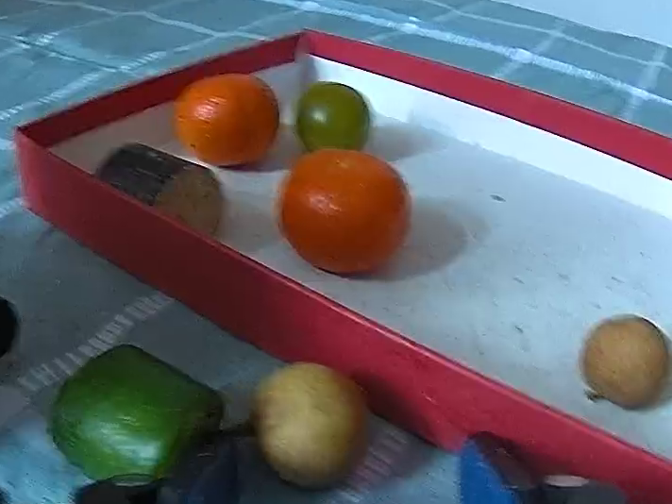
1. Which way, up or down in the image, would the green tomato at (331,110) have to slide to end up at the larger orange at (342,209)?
down
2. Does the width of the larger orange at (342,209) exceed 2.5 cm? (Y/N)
Y
